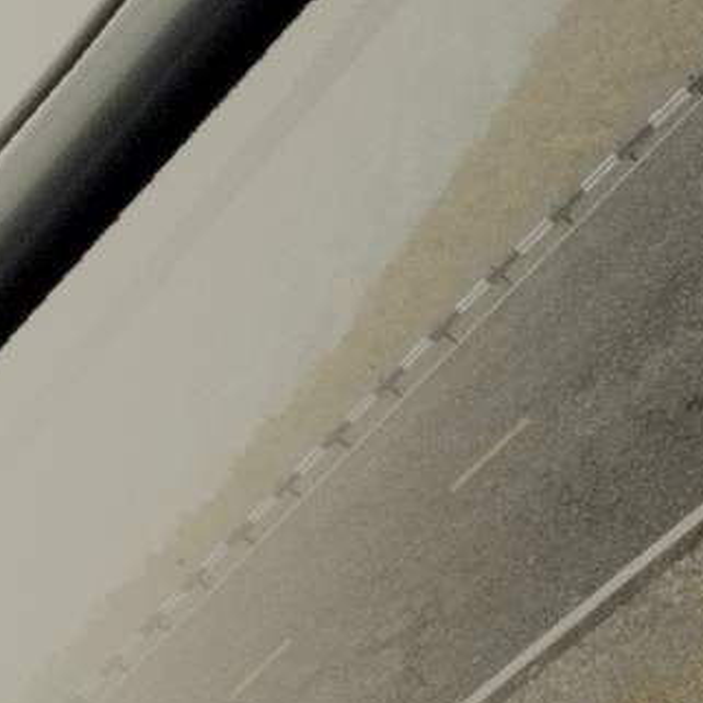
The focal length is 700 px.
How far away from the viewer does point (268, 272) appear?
33.5m

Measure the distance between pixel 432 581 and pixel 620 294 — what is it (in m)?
6.81

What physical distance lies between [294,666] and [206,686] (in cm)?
337

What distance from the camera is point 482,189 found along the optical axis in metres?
21.1

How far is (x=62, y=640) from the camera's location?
28.6 metres

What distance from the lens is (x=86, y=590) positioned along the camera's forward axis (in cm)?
2952

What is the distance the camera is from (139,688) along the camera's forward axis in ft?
68.7

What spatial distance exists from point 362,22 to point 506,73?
65.8 ft

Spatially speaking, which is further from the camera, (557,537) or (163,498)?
(163,498)

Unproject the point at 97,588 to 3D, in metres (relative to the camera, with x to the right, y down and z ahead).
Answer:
(-10.32, 9.28, 28.78)

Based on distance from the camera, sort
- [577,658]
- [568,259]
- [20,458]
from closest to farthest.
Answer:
[577,658] < [568,259] < [20,458]

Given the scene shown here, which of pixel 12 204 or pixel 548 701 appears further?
pixel 548 701

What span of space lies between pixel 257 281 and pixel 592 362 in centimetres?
2189

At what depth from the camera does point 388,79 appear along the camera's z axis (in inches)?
1377

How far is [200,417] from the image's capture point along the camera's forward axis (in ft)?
99.4

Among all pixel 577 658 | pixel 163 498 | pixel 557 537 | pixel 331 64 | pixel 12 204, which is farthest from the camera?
pixel 331 64

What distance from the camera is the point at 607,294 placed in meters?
15.2

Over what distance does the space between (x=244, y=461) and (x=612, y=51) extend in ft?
53.7

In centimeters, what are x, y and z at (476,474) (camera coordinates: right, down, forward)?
(244, 237, 1537)

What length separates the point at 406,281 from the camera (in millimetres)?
21739

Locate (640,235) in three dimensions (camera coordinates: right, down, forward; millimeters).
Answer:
(5951, -2549, 15350)

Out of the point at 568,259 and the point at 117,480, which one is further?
the point at 117,480
